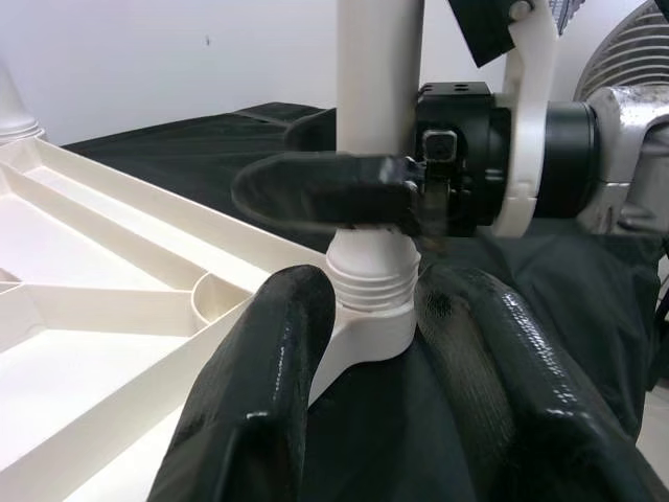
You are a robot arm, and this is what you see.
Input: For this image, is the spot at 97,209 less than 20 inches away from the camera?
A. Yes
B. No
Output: A
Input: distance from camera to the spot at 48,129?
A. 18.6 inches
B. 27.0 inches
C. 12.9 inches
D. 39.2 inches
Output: A
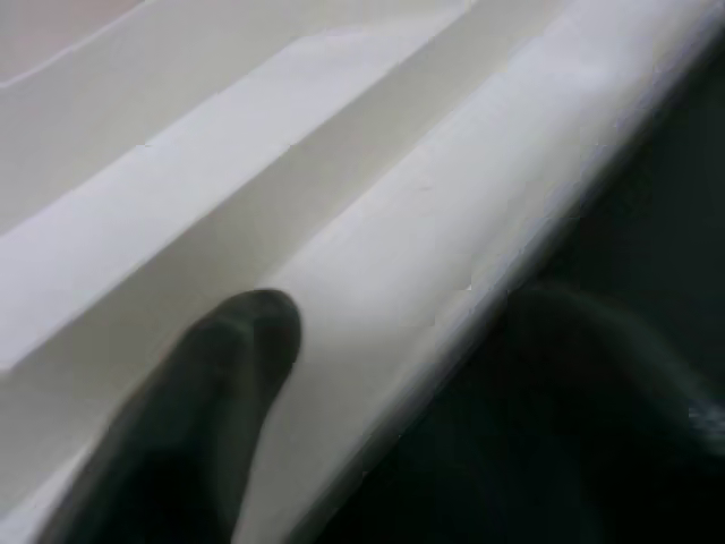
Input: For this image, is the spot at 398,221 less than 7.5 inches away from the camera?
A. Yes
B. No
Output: A
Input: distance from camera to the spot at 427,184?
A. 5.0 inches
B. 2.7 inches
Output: A
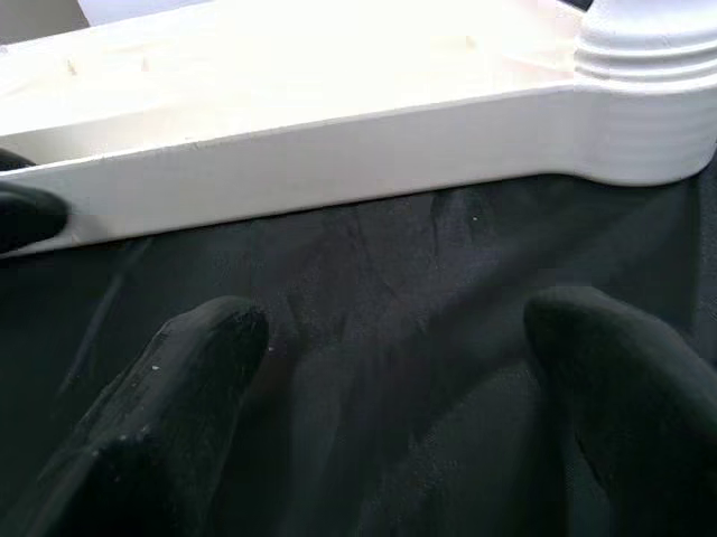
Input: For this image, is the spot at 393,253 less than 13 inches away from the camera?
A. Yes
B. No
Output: A
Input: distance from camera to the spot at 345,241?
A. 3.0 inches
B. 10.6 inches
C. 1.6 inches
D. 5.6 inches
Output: D
